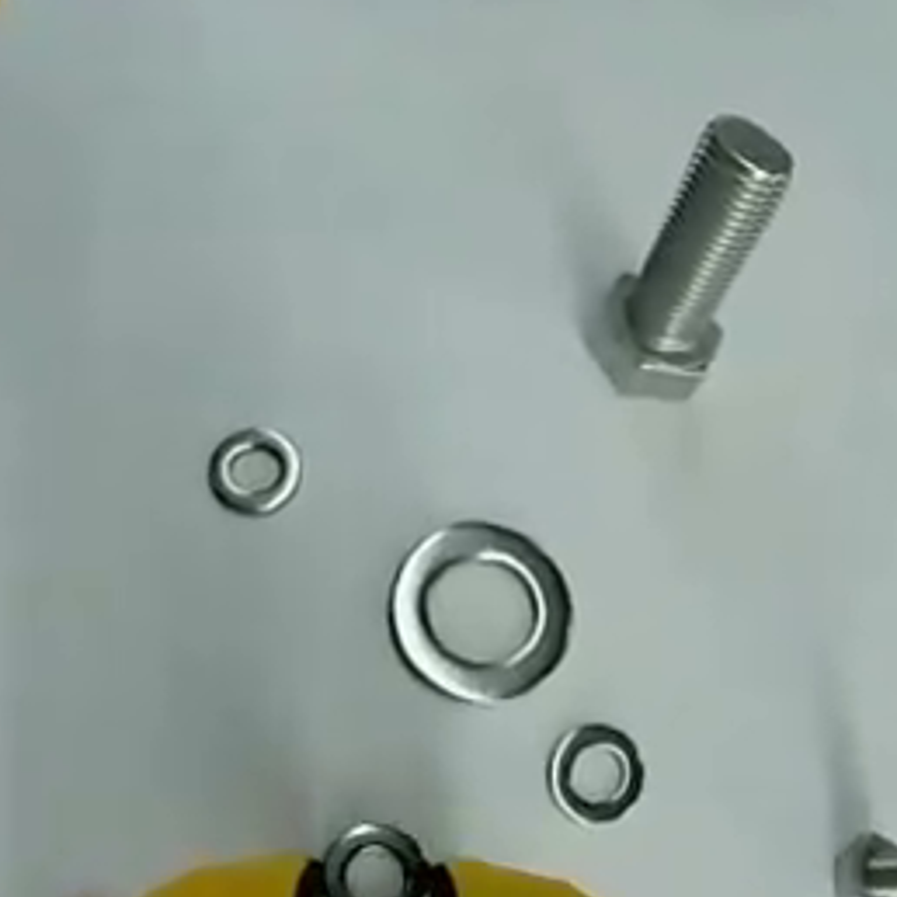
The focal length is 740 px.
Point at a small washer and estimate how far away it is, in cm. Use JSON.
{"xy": [255, 443], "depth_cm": 15.2}
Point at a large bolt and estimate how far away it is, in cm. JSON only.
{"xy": [655, 338], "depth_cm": 14.7}
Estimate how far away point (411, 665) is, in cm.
13.3
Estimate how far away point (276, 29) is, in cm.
22.2
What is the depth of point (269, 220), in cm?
17.8
